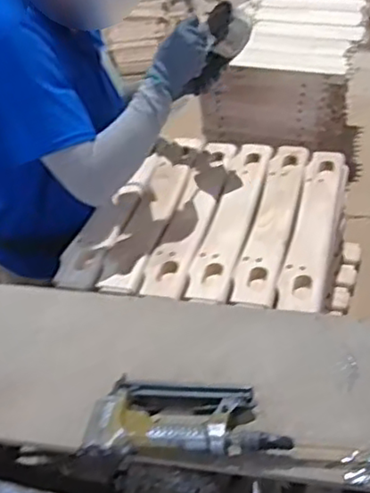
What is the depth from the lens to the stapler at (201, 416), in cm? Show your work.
Edge pixels: (86, 431), (294, 445)
Actual span across the view ≈ 25.9 cm
Apparent span = √((294 - 86)² + (445 - 431)²) = 208 px
Focal length ≈ 630 px
Distance from the camera = focal length × actual span / apparent span = 630 × 25.9 / 208 = 78.4 cm
